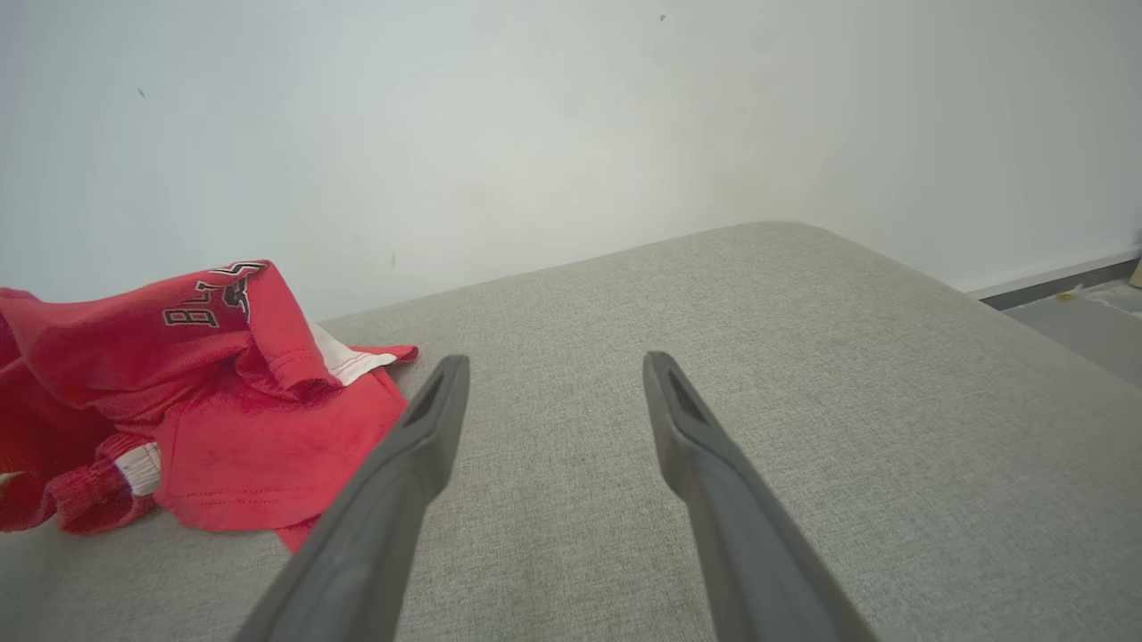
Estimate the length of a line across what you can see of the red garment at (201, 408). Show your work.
True size ≈ 13.1 cm
Edge pixels: (194, 526), (211, 270)
Apparent size = sqrt((211 - 194)^2 + (526 - 270)^2) = 257 px
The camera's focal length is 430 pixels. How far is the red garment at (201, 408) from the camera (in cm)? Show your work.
Distance from the camera = focal length * true size / apparent size = 430 * 13.1 / 257 = 21.9 cm
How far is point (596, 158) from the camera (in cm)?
54.3
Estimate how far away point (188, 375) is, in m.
0.229
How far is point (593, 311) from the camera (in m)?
0.332
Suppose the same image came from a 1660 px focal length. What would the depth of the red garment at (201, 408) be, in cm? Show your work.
Distance from the camera = focal length * true size / apparent size = 1660 * 13.1 / 257 = 84.6 cm
